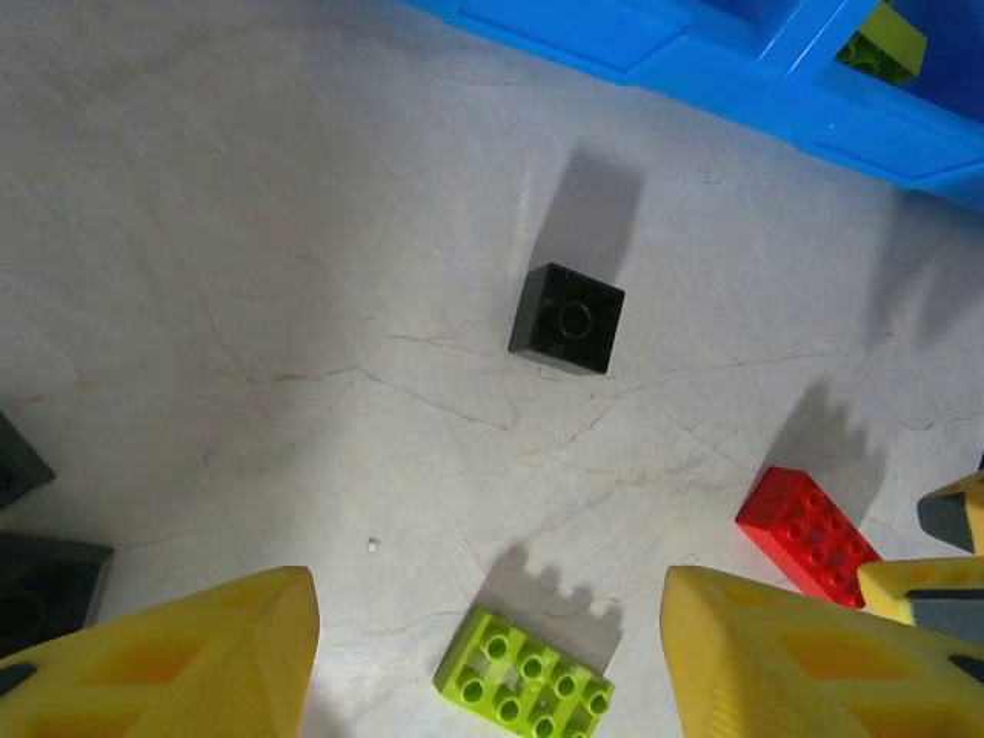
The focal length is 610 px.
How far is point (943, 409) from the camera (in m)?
0.31
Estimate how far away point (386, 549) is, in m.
0.21
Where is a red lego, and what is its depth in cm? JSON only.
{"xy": [787, 514], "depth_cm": 24.9}
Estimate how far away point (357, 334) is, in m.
0.21
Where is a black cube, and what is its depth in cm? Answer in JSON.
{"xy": [565, 326], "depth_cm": 21.0}
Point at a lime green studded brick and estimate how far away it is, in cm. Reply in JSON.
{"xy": [503, 675], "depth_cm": 21.2}
